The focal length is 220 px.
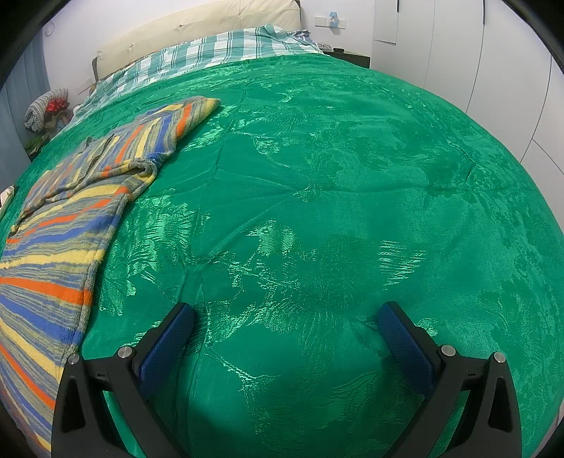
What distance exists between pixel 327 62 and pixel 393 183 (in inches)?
20.72

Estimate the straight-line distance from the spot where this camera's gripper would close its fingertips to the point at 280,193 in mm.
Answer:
72

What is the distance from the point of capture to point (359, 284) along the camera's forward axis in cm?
10.8

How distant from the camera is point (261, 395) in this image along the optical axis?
81mm

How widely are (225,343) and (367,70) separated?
54.7cm

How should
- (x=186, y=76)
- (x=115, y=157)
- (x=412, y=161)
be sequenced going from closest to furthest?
(x=412, y=161) → (x=115, y=157) → (x=186, y=76)

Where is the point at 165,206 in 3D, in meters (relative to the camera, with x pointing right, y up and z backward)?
(-0.092, 0.027, -0.149)

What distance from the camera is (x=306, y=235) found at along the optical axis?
126 millimetres

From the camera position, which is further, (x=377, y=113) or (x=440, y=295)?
(x=377, y=113)

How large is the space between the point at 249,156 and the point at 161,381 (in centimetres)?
17.4

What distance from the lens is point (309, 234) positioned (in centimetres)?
12.6

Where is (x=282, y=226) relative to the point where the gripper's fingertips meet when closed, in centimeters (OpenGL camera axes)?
(-0.2, 4.5, -0.1)

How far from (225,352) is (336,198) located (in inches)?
4.53

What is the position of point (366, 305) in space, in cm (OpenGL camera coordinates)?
(4.2, -3.3, -10.2)

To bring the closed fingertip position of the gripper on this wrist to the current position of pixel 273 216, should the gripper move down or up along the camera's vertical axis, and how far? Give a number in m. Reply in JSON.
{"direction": "up", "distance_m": 0.052}

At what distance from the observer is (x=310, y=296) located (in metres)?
0.107

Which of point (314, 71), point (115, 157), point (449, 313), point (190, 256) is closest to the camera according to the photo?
point (449, 313)

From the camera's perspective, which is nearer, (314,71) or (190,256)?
(190,256)

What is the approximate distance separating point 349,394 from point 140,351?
0.093 meters

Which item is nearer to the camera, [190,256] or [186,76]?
[190,256]

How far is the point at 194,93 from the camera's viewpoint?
0.322 m

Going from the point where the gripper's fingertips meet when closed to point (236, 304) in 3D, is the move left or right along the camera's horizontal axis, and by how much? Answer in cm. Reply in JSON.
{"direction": "left", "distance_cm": 2.6}

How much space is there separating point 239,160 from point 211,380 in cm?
16.4

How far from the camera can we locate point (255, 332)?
0.099m

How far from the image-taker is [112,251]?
12.6 cm

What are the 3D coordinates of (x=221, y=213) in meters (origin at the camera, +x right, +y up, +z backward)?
(-0.042, 0.018, -0.140)

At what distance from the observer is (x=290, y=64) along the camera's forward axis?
1.313ft
